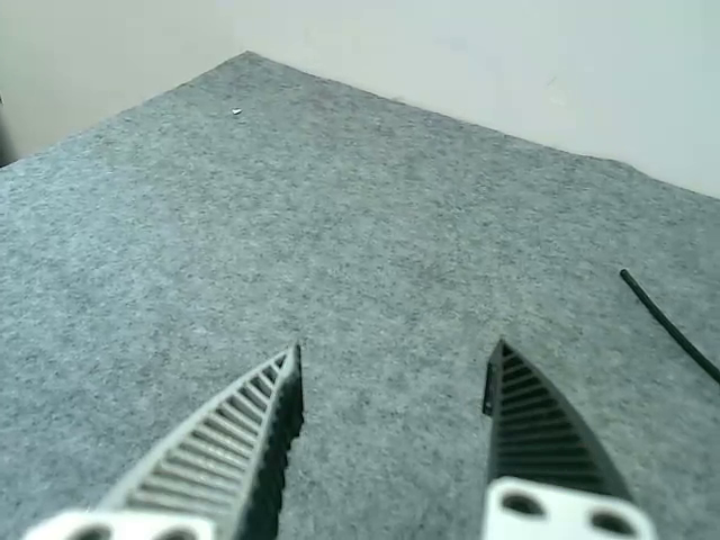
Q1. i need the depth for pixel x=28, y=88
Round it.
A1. 32 in

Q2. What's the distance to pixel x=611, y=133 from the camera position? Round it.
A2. 15 in

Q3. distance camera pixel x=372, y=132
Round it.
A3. 17 in

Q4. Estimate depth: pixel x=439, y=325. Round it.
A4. 11 in

